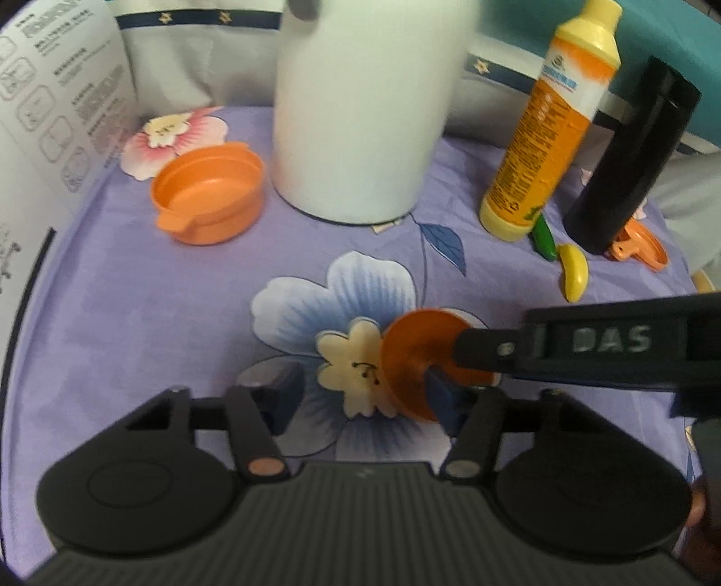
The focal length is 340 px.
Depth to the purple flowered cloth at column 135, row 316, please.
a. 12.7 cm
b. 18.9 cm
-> b. 18.9 cm
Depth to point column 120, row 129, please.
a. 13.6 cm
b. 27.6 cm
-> b. 27.6 cm
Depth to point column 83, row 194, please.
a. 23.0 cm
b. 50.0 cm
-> a. 23.0 cm
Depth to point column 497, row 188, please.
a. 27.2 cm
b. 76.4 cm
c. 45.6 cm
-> a. 27.2 cm
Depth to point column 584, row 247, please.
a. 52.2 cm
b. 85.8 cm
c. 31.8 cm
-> c. 31.8 cm
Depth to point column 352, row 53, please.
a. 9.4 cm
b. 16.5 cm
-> b. 16.5 cm
